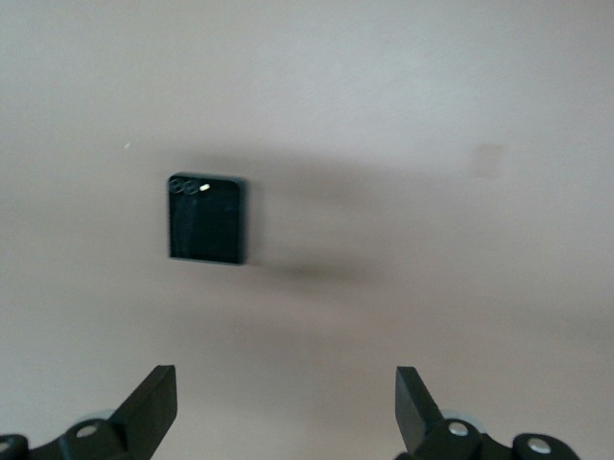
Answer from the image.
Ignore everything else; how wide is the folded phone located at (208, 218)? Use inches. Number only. 2.9
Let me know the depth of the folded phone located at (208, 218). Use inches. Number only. 13.5
